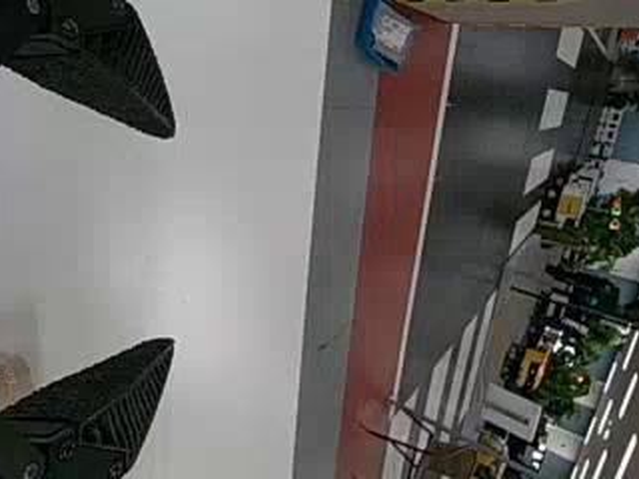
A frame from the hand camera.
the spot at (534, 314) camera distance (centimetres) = 892
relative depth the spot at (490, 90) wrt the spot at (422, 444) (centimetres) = -83
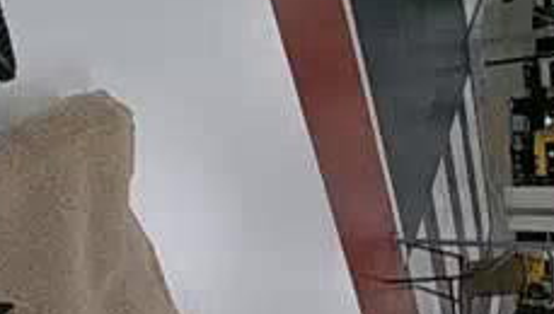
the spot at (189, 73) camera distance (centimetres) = 42
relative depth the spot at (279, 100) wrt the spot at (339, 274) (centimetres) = -11
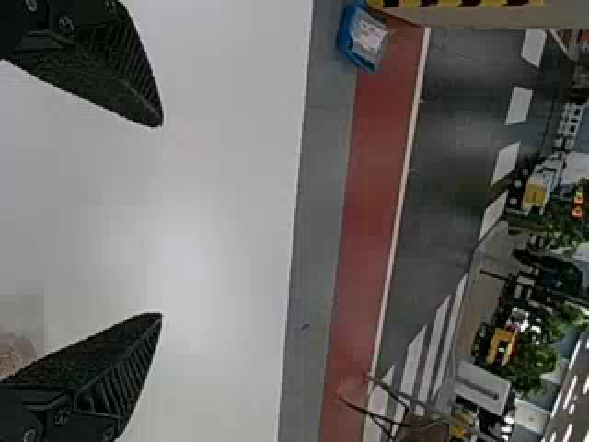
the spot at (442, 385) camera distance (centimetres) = 649
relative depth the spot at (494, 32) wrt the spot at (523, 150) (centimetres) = -377
